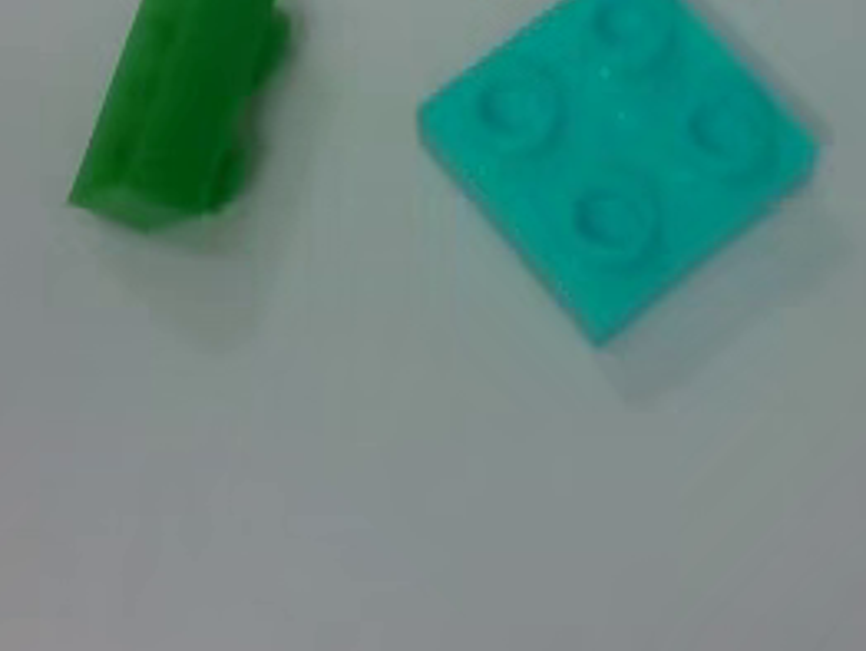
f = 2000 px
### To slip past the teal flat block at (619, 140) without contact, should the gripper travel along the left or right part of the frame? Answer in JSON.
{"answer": "left"}

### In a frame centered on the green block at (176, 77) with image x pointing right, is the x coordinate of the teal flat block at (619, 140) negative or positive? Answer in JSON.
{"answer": "positive"}

